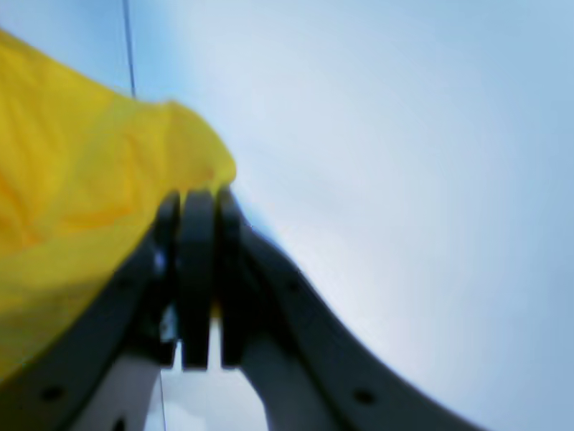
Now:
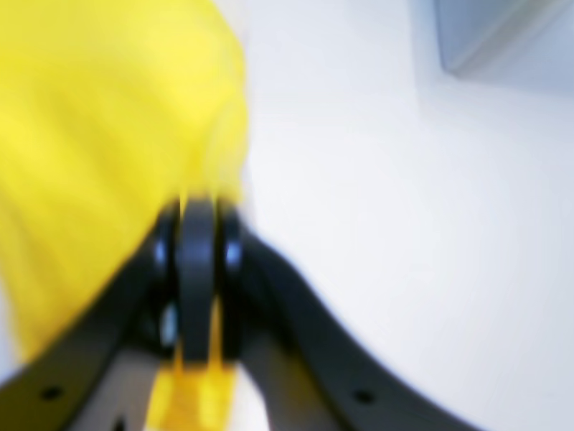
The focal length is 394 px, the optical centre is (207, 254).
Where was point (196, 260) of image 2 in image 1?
moved
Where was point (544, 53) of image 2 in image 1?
out of view
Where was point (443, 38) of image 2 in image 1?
out of view
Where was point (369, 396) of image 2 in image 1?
on the gripper
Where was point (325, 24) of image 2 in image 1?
out of view
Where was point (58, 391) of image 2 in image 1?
on the gripper
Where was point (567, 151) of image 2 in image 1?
out of view
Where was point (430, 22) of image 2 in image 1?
out of view
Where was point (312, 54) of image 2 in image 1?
out of view
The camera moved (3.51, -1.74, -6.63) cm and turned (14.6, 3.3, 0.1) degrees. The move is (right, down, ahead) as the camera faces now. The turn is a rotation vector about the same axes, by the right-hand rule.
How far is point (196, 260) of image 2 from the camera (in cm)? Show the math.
Match in image 1: it moved, so can't triangulate
Depth by eye ≈ 9.2 cm
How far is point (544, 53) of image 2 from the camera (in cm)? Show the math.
Match in image 1: out of view, so can't triangulate
Depth by eye ≈ 32.3 cm
